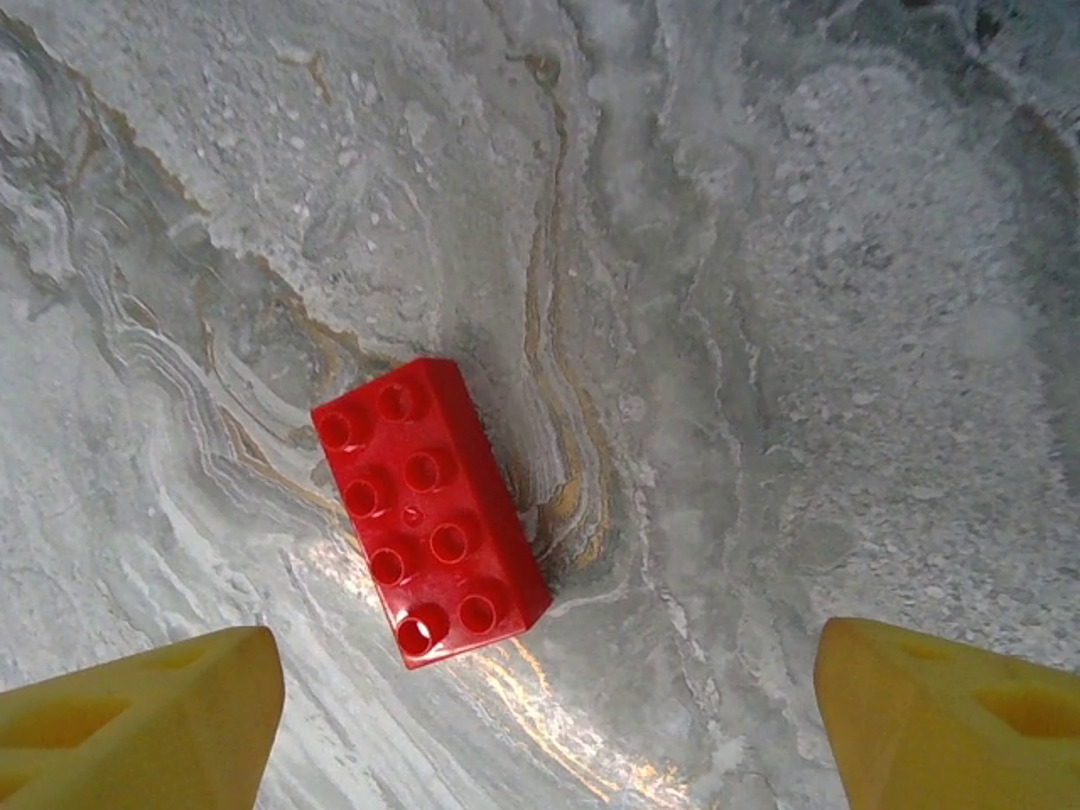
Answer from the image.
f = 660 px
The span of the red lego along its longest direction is 6.2 cm.
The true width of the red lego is 3.5 cm.
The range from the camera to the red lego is 14.3 cm.
